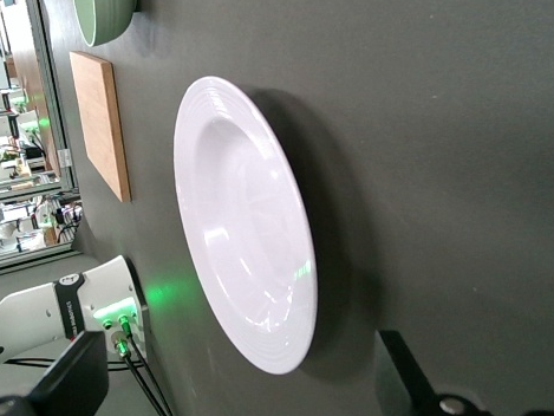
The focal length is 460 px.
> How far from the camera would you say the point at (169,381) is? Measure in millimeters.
Roughly 836 millimeters
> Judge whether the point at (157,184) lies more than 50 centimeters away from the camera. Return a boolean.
True
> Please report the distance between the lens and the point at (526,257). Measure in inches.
Roughly 7.1 inches
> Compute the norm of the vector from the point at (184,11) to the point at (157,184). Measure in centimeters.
Roughly 26.9 centimeters
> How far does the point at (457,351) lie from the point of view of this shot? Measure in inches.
Roughly 8.7 inches
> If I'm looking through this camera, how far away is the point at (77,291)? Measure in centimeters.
Roughly 86.8 centimeters
